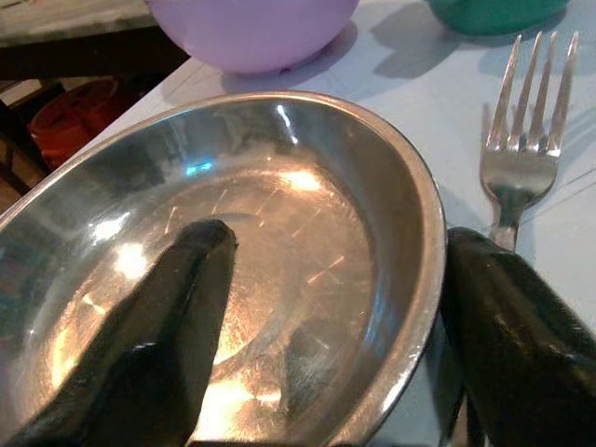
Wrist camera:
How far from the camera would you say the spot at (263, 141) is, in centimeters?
~17.2 cm.
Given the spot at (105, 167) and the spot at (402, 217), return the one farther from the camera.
The spot at (105, 167).
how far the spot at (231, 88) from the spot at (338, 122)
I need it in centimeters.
~12.8 cm.
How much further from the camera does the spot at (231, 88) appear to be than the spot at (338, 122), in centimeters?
~10.3 cm.
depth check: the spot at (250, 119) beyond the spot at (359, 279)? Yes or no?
Yes.
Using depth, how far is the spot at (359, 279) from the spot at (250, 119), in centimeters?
~8.9 cm.
